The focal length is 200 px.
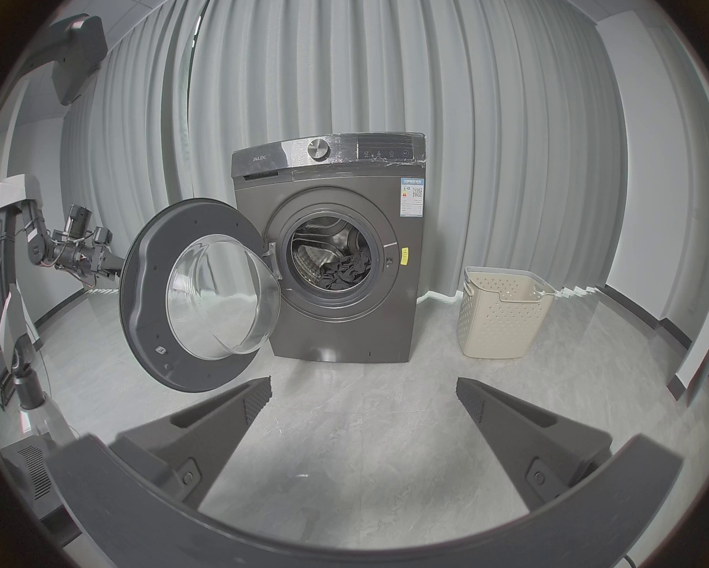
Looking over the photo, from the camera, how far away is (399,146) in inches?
18.27

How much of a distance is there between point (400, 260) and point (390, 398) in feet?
1.617

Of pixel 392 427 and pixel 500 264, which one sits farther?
pixel 500 264

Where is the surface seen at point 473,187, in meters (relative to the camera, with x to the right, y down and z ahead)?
(0.697, -0.561, 0.989)

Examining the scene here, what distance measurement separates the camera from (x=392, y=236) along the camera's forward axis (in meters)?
0.583

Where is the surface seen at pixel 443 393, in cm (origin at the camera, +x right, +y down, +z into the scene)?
(33.4, 41.3, 66.0)

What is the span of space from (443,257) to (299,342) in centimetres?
98.5

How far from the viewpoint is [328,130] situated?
2.990 feet

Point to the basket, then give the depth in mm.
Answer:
[505, 311], 661 mm

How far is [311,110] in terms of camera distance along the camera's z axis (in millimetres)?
832

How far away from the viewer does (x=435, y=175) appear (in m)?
1.000

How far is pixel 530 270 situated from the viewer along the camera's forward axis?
116.1 cm

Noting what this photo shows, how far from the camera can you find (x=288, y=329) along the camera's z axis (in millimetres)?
768

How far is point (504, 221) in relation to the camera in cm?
104.5

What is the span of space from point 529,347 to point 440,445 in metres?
0.616

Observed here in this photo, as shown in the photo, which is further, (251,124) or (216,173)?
(216,173)

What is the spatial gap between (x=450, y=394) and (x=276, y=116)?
156.6 centimetres

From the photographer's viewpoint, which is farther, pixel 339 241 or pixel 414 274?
pixel 339 241
